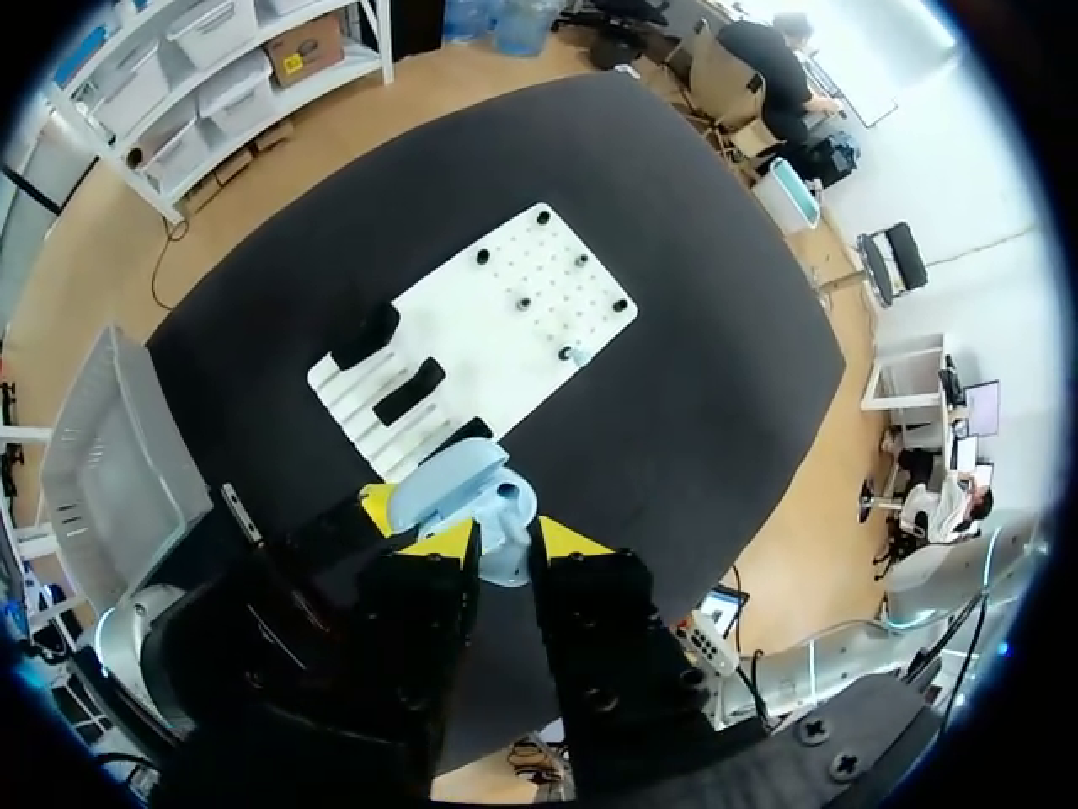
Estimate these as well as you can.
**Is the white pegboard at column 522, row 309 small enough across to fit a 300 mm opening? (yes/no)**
yes

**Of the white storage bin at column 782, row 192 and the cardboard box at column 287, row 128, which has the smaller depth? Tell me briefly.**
Going with the cardboard box.

